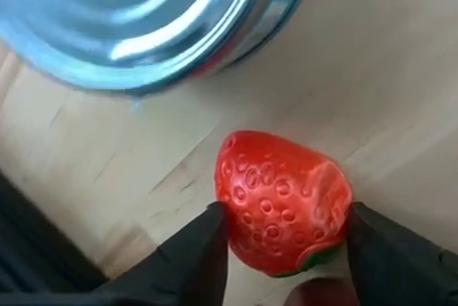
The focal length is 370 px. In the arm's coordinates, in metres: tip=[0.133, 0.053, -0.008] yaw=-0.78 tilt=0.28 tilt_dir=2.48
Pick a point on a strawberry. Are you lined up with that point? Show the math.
Strawberry: at (281, 217)
Spot straight below the gripper: (290, 216)
Error right in the image ~ 0.001 m
Error up in the image ~ 0.006 m
Image right, in the arm's axes = (cos(yaw), sin(yaw)) = (cos(-0.78), sin(-0.78)) = (0.711, -0.703)
Image up, in the arm's axes = (-sin(yaw), cos(yaw)) = (0.703, 0.711)
Move = error right * image right + error up * image up = 0.001 * (0.711, -0.703) + 0.006 * (0.703, 0.711) = (0.005, 0.004) m
Goal = tip + move = (0.133, 0.053) + (0.005, 0.004) = (0.138, 0.057) m
Distance to move = sqrt(0.005**2 + 0.004**2) = 0.006 m
Lined up (within 0.02 m)? 0.006 < 0.02, so yes
